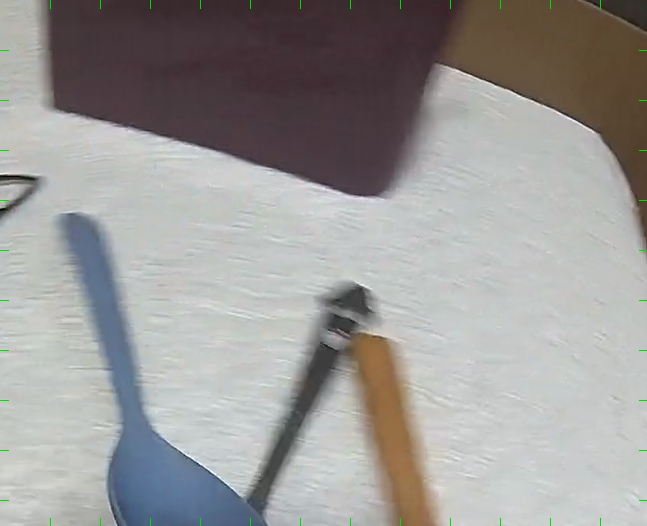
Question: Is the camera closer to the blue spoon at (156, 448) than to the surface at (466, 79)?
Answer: yes

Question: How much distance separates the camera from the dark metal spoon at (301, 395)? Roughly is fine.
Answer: ~158 mm

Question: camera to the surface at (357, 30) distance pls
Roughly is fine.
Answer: ~200 mm

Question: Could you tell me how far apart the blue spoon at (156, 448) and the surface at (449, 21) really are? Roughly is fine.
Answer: ~174 mm

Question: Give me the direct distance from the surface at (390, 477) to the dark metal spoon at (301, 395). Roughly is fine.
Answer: ~35 mm

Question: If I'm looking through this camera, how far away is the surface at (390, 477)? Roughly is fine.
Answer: ~141 mm

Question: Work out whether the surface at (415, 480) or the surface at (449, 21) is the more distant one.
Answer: the surface at (449, 21)

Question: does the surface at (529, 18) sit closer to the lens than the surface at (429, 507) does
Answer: no

